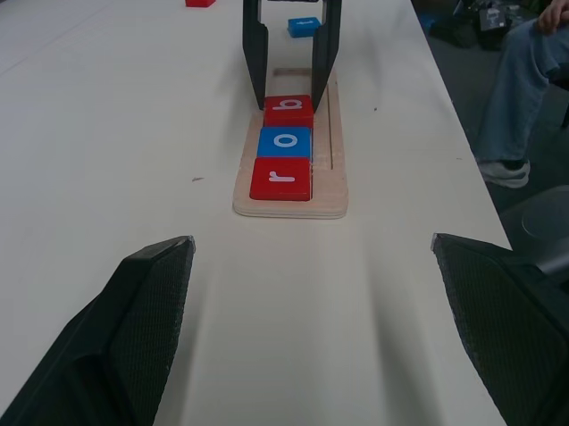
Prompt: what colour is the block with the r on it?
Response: Red

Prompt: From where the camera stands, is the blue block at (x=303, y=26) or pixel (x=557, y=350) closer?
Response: It looks like pixel (x=557, y=350) is nearer.

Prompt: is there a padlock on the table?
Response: No, no padlock there

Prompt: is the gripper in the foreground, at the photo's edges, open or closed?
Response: It's open, with its two jaws spread wide apart.

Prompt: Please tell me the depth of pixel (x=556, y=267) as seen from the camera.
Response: 11.6 inches from the camera.

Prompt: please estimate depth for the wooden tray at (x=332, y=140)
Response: The camera is 8.8 inches from the wooden tray at (x=332, y=140).

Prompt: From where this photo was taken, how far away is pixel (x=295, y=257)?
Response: Around 6.6 inches.

